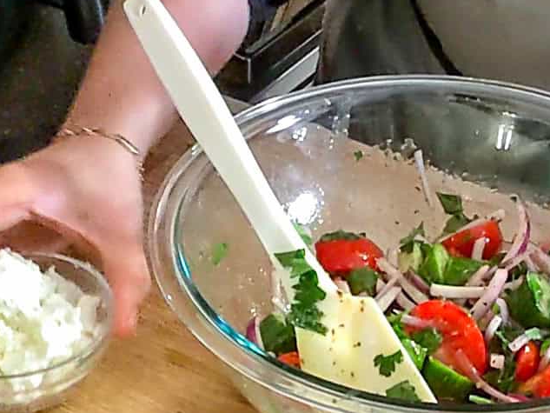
Operator: Guess the length of the chopped parsley @ [302, 292].
1) 3.8 centimetres
2) 1.3 centimetres
3) 2.2 centimetres
Robot: 1)
